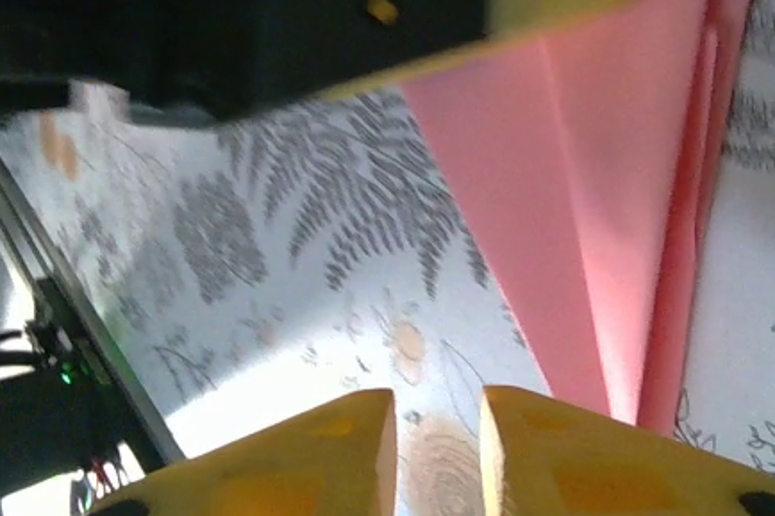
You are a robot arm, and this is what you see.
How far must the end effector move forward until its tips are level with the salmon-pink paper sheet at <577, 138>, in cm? 5.7 centimetres
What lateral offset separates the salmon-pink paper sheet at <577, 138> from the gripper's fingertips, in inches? 1.1 inches to the right
